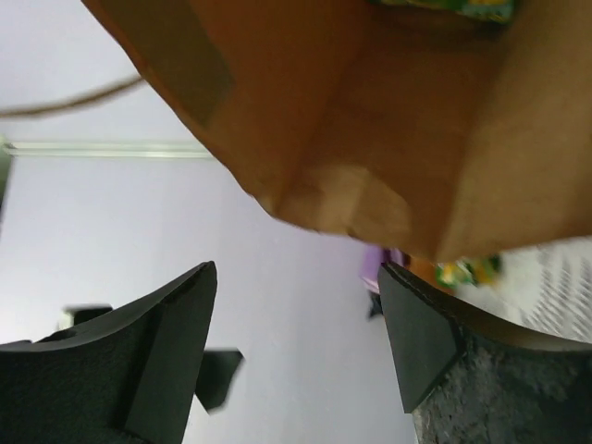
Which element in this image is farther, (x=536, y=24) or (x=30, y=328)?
(x=30, y=328)

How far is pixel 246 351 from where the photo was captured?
2.285ft

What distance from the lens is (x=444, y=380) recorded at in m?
0.09

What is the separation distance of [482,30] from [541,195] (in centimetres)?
16.6

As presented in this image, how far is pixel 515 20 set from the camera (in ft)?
0.81

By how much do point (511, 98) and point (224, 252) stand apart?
2.017ft

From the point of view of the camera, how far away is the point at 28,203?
0.81 metres

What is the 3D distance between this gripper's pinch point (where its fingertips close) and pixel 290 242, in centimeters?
59.1

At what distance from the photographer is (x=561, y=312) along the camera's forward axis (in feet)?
0.72

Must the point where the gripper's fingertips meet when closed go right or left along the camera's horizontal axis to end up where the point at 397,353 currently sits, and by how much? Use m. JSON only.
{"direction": "right", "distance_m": 0.035}

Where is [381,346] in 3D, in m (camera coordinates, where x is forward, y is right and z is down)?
(0.671, 0.153, 0.223)

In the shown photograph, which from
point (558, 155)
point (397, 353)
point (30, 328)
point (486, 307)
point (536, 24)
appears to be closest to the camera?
point (397, 353)

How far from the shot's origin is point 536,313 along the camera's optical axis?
247 mm

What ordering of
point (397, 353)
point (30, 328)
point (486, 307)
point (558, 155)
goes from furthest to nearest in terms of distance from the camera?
point (30, 328) > point (486, 307) > point (558, 155) > point (397, 353)

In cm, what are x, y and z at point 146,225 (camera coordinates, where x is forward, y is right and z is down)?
(77.7, -32.9, -0.2)

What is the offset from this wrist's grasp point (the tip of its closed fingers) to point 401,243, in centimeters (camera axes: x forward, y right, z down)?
(6.7, 6.2, -0.8)

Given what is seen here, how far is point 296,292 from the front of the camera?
2.343 feet

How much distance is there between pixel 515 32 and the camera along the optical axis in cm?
24.3

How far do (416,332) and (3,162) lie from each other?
1.06 metres

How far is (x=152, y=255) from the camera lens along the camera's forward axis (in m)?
0.76

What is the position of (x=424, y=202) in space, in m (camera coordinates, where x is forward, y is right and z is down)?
(0.230, 0.079, -0.015)

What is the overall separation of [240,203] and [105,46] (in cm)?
48.6

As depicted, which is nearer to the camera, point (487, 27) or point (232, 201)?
point (487, 27)

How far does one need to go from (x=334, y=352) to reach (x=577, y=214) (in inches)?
22.94

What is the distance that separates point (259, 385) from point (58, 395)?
0.68 m

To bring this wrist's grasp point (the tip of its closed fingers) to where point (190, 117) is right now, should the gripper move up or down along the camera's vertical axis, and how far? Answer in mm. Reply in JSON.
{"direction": "up", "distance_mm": 73}

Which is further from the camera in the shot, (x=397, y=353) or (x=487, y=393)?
(x=397, y=353)
